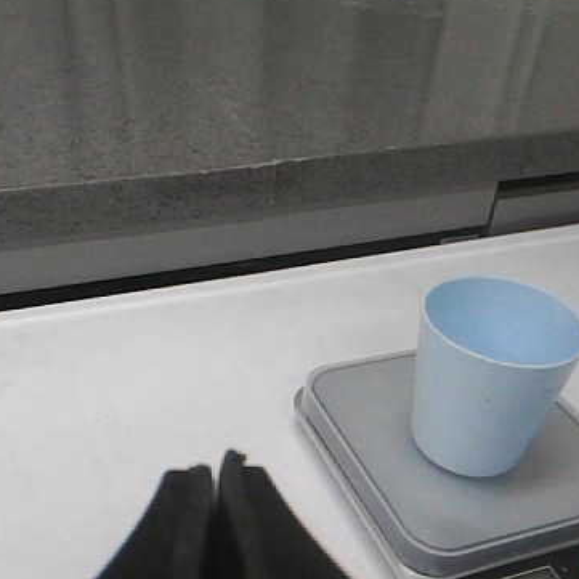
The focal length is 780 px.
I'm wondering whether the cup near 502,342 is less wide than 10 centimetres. Yes
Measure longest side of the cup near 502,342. 10.1 centimetres
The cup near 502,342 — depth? 41.9 centimetres
